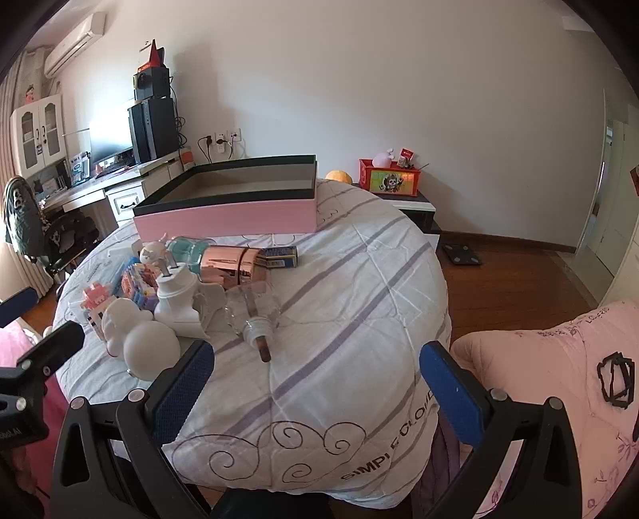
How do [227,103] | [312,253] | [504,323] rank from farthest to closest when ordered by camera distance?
[227,103], [504,323], [312,253]

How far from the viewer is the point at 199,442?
115mm

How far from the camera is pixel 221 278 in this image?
0.693 ft

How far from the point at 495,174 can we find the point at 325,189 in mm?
1721

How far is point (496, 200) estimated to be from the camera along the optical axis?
1.492 metres

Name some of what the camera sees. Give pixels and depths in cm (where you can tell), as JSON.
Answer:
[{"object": "glass bottle", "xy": [250, 315]}, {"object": "small blue packet", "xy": [280, 256], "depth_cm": 25.4}]

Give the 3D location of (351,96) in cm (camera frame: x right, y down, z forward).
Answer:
(21.6, -104.3, 116.6)

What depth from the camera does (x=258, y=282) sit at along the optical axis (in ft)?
0.700

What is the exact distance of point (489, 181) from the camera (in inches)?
55.53

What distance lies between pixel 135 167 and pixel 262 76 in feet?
2.931

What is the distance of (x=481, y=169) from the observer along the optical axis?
4.487 ft

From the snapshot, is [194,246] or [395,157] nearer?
[194,246]

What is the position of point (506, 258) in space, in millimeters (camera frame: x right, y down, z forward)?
(1544, -122, 1543)

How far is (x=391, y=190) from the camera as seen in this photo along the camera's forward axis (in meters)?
1.307

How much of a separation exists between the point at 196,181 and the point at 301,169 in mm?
242

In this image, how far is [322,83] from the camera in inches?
44.22

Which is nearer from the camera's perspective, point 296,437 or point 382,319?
point 296,437

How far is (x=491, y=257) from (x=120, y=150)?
2821mm
